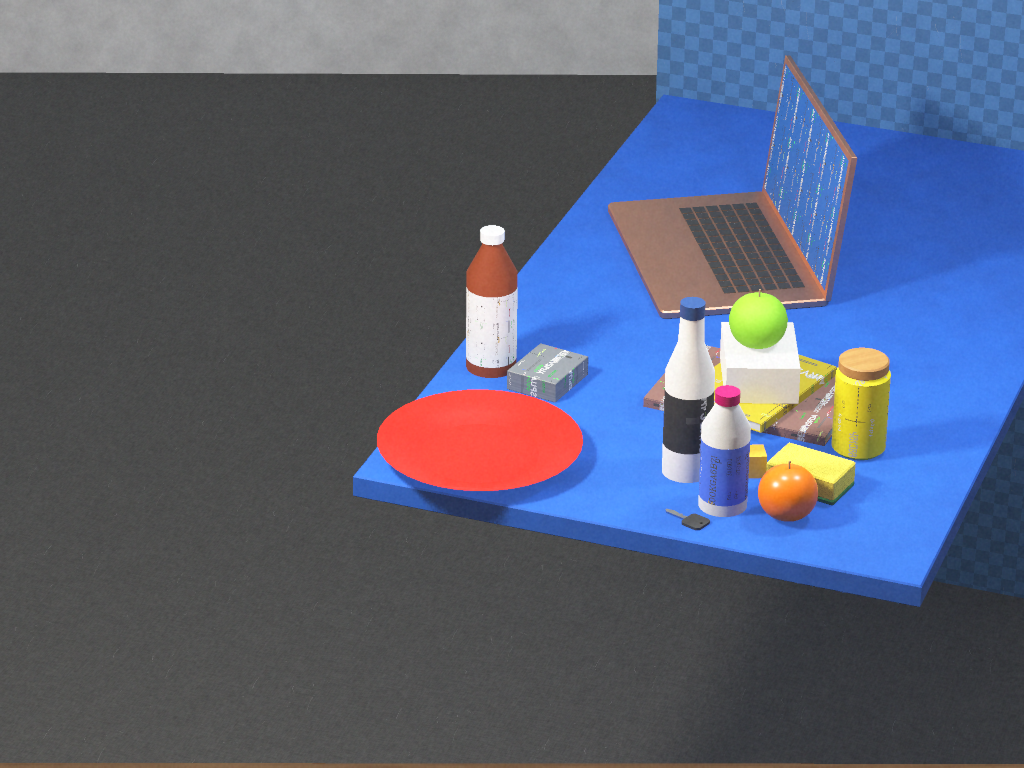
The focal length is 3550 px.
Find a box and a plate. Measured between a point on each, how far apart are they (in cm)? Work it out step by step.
Box: at (547, 372), depth ≈ 449.6 cm
Plate: at (479, 440), depth ≈ 438.8 cm
Gap in the image plane ≈ 12.0 cm
Depth gap = 449.6 - 438.8 = 10.8 cm
Total distance = sqrt(gap in the image plane^2 + depth gap^2) = sqrt(12.0^2 + 10.8^2) = 16.1 cm
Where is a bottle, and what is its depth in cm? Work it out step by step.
Pixel: (491, 308)
Edge pixels: (492, 225), (492, 377)
Apparent size = 377 - 225 = 152 px
Real size ≈ 20.1 cm
Depth = focal length * real size / apparent size = 3550 * 20.1 / 152 = 469.4 cm
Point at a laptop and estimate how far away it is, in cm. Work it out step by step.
Pixel: (753, 227)
Edge pixels: (655, 307), (848, 145)
Apparent size = sqrt((848 - 655)^2 + (307 - 145)^2) = 252 px
Real size ≈ 33.1 cm
Depth = focal length * real size / apparent size = 3550 * 33.1 / 252 = 466.3 cm
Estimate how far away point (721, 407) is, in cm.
418.9
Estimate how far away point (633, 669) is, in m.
5.319
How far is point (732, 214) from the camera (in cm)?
493.8
